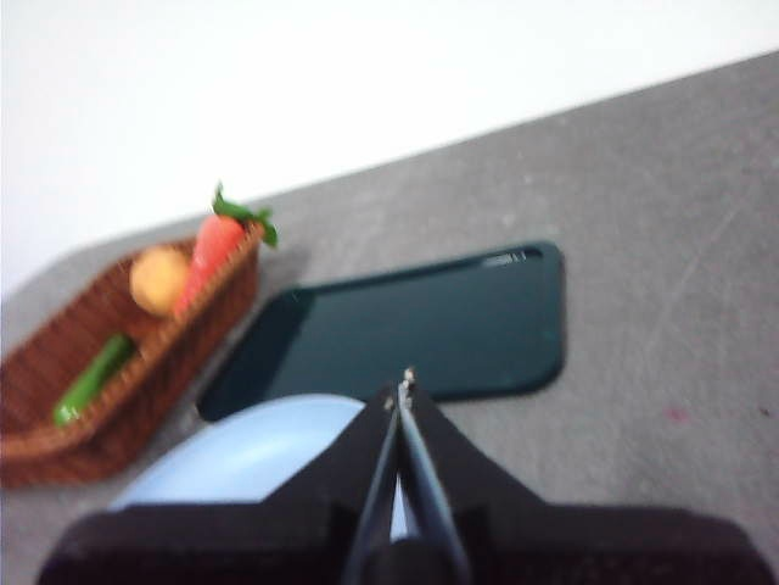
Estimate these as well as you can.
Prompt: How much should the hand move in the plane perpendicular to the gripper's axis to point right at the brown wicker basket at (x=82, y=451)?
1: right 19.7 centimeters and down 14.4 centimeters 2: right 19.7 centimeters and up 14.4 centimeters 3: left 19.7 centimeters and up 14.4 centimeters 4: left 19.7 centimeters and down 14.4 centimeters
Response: 4

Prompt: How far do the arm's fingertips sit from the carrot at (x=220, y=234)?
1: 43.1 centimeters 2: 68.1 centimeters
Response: 1

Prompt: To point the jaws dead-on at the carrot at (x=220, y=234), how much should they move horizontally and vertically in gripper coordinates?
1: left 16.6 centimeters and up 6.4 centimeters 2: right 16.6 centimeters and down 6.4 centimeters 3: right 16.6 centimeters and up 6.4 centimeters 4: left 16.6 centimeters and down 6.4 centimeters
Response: 4

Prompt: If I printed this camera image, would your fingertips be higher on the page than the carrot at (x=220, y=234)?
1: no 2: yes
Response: 1

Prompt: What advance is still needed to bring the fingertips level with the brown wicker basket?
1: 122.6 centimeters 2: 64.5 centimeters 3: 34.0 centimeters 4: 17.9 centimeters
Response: 4

